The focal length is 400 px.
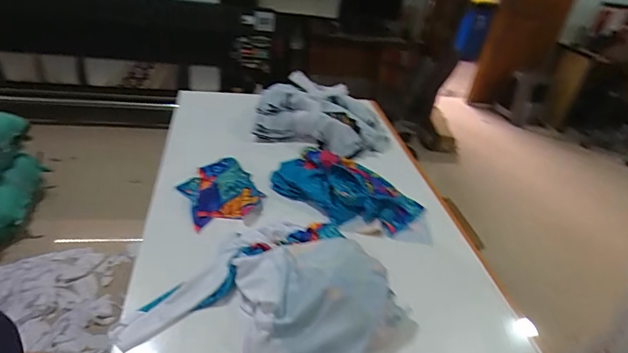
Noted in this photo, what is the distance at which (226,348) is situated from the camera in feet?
2.274

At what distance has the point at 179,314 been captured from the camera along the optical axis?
74.8 cm

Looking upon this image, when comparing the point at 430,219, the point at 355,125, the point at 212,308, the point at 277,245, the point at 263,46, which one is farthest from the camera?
the point at 263,46

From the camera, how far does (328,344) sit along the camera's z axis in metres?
0.682

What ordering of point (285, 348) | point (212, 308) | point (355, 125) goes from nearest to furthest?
point (285, 348) → point (212, 308) → point (355, 125)

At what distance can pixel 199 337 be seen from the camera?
0.706 meters

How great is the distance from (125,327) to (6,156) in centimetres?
188.4

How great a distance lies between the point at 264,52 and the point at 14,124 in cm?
148.6

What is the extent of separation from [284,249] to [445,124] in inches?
83.68

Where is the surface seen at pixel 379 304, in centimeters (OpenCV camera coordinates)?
(11.7, 22.8, 71.0)

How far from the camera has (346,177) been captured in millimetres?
1072

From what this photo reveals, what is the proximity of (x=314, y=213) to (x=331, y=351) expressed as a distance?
410mm

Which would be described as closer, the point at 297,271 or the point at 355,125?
the point at 297,271

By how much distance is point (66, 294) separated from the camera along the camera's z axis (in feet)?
5.439

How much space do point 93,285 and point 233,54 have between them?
1650 millimetres

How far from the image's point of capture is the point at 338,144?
1.234 meters

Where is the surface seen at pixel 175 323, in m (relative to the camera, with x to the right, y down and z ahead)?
(-0.252, 0.268, 0.726)

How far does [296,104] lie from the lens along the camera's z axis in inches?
51.26

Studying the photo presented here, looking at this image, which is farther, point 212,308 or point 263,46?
point 263,46

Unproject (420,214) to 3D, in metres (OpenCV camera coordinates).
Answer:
(0.280, 0.099, 1.044)

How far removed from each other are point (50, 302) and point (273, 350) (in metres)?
1.391

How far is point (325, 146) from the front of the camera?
1.254m

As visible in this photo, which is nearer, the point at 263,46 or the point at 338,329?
the point at 338,329
